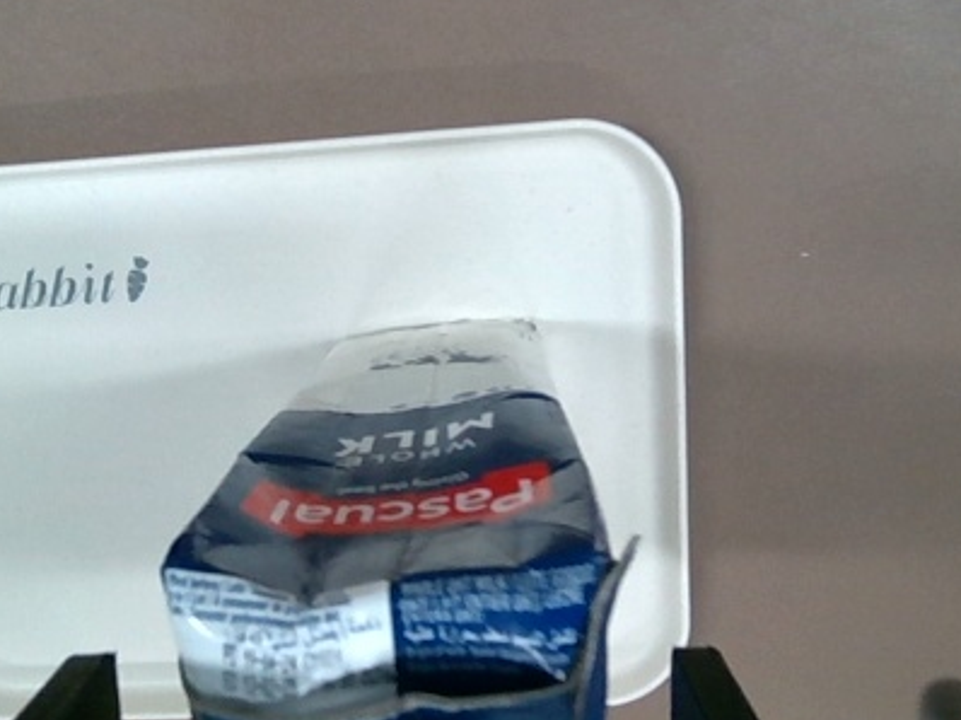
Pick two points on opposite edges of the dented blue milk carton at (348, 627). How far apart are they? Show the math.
Actual span ≈ 6.7 cm
Opposite edges: (180, 656), (616, 582)
Span in pixels = sqrt((616 - 180)^2 + (656 - 582)^2) = 442 px
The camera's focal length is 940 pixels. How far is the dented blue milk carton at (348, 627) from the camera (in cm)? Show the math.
Depth = focal length * actual span / span in pixels = 940 * 6.7 / 442 = 14.2 cm
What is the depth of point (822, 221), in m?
0.32
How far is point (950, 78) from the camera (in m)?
0.31
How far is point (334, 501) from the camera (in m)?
0.17
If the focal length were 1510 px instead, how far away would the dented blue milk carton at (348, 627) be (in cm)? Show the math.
Depth = focal length * actual span / span in pixels = 1510 * 6.7 / 442 = 22.9 cm
